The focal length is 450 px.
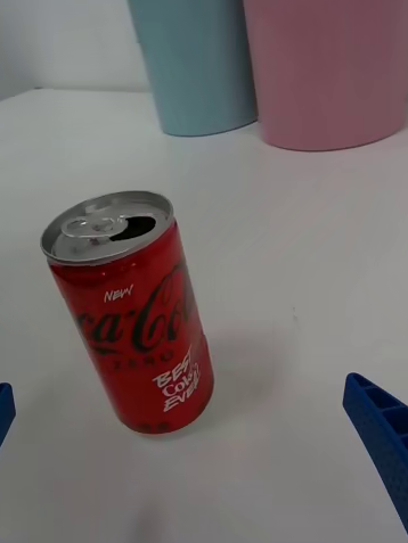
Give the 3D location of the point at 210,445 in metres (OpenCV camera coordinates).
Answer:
(0.003, 0.078, 0.201)

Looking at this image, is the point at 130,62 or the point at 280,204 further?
the point at 130,62

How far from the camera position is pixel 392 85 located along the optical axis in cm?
41.6

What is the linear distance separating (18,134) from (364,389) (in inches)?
28.37

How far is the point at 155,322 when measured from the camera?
169 mm

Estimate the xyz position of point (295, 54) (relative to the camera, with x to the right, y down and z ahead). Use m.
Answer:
(0.082, -0.194, 0.399)

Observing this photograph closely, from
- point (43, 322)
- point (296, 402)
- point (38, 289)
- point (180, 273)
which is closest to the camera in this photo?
point (180, 273)

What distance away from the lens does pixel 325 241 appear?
317mm

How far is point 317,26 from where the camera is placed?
0.378 meters

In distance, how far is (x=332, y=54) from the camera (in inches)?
15.32

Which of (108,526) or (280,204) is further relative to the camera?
(280,204)

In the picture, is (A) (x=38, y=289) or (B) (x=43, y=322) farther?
(A) (x=38, y=289)

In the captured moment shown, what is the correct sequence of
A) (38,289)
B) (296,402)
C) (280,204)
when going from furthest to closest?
(280,204), (38,289), (296,402)

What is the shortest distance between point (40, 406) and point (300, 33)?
0.360 m

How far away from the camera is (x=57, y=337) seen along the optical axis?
28.0 cm

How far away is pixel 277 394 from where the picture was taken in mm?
219

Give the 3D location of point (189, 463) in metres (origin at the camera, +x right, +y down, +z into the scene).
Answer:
(-0.006, 0.084, 0.196)

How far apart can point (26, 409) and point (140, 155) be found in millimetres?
360

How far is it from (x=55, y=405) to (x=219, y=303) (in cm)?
11.3

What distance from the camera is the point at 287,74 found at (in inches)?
16.35

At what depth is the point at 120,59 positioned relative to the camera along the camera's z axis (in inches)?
30.97

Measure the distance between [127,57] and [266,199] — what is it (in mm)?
535

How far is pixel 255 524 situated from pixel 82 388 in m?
0.115
